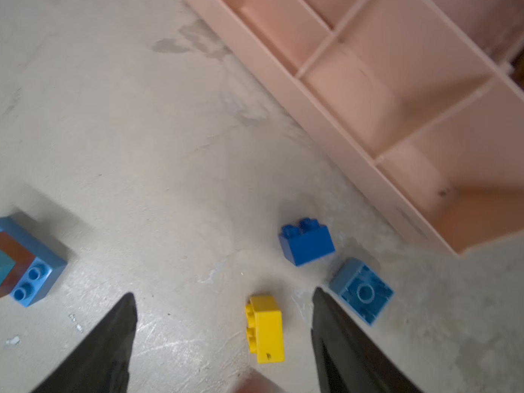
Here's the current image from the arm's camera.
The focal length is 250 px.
Operator: Would a person facing the camera see the yellow brick at (265, 329) to the right of the paler blue brick at (361, 290)?
Robot: Yes.
Operator: If you guide a person sharing the camera's view toward the paler blue brick at (361, 290) by clock directions, with 12 straight ahead, is it closer to 3 o'clock or 9 o'clock?
Robot: 3 o'clock.
Operator: Of the gripper's right or left sides in the wrist camera view, which one lacks the dark blue brick at (305, 244)?
Robot: Left.
